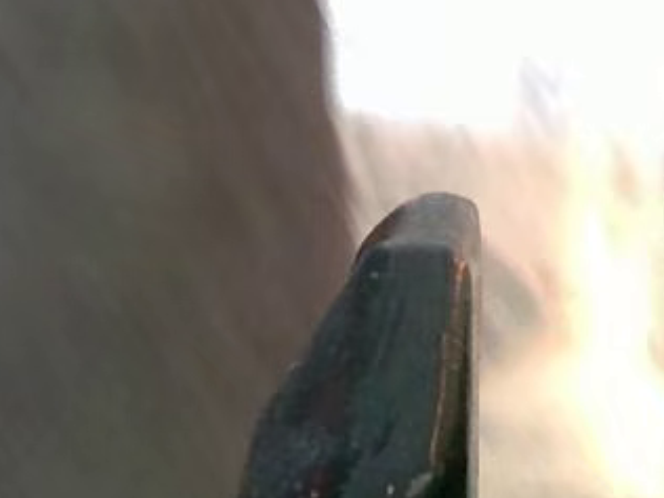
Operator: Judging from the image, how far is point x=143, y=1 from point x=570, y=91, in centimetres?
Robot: Roughly 98.2 centimetres.
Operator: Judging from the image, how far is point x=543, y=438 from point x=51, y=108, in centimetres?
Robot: Roughly 70.6 centimetres.
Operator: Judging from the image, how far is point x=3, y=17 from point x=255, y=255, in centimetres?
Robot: Roughly 11.6 centimetres.
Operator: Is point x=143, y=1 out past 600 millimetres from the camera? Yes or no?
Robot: No
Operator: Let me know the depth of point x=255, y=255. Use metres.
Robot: 0.232 metres.
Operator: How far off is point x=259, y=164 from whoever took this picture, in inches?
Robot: I'd say 10.0 inches.
